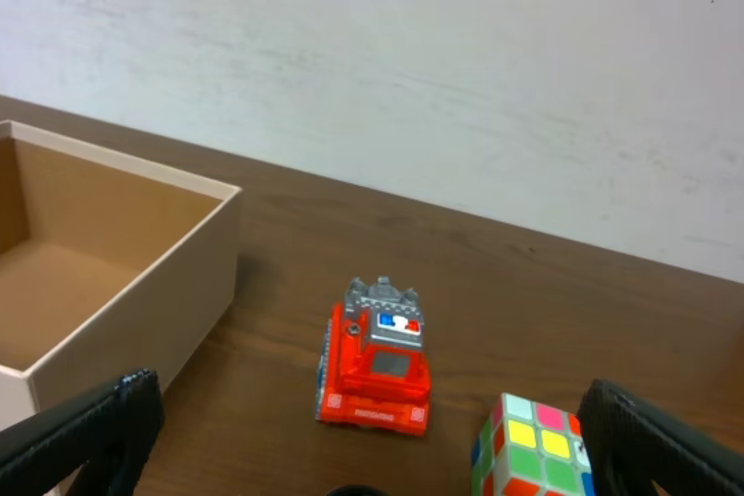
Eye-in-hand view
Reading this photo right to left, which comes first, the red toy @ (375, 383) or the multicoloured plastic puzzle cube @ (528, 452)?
The multicoloured plastic puzzle cube

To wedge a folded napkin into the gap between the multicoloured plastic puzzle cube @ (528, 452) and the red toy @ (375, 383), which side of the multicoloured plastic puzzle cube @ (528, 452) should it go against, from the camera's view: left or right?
Left

